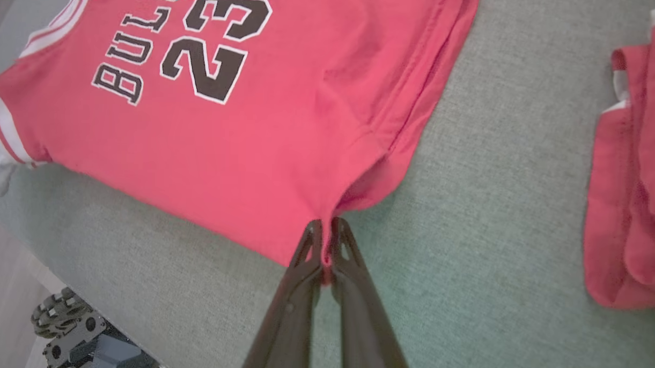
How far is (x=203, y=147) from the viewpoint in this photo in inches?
7.58

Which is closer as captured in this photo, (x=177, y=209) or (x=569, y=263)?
(x=569, y=263)

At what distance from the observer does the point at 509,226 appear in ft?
0.471

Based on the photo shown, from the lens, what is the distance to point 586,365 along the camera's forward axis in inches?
4.82

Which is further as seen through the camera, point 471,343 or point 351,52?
point 351,52

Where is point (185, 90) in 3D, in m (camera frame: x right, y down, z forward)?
(-0.111, -0.073, 0.209)

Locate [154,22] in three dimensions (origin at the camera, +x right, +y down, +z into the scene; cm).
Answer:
(-15.4, -14.4, 23.9)

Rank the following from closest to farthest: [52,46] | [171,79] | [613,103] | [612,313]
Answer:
1. [612,313]
2. [613,103]
3. [171,79]
4. [52,46]

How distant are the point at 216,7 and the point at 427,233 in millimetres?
239

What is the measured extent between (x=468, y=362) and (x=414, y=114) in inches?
5.71

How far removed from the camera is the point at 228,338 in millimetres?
175

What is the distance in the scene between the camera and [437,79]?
0.545 ft

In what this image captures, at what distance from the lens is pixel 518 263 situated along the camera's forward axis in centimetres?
13.9

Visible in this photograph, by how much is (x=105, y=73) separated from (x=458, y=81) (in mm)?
291

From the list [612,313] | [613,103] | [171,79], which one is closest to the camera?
[612,313]

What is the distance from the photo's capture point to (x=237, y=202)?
177 mm

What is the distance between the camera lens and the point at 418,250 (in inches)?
5.96

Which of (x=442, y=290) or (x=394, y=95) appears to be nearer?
(x=442, y=290)

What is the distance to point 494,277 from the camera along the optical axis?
14.0cm

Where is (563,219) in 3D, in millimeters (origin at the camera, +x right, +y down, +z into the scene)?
(126, 19, 138)

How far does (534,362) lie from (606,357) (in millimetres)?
35

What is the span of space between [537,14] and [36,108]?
1.390 feet

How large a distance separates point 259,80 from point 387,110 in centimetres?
9.4
